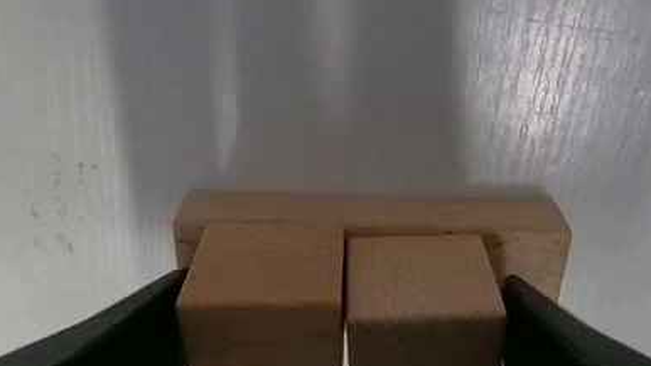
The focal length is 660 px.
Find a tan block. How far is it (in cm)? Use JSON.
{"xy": [260, 296], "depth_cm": 12.2}
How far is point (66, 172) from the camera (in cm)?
15.3
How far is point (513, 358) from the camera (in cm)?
13.5
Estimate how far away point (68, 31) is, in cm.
13.7
